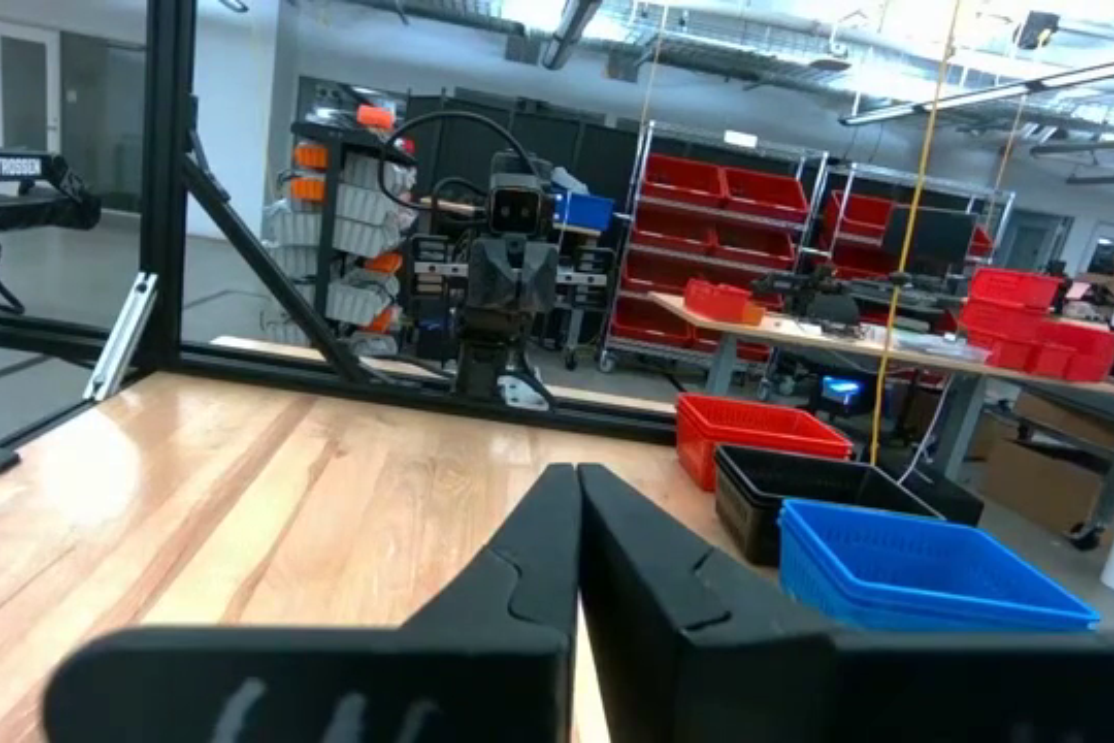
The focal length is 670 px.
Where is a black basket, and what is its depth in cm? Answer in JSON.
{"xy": [828, 475], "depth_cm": 60.7}
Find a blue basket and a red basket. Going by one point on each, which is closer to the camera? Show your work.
Blue basket: at (892, 570), depth ≈ 48.8 cm
Red basket: at (714, 432), depth ≈ 64.8 cm
Comparison: 48.8 < 64.8
Answer: blue basket
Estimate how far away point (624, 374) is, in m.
4.34
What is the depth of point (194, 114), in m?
0.69
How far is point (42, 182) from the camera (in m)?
0.82
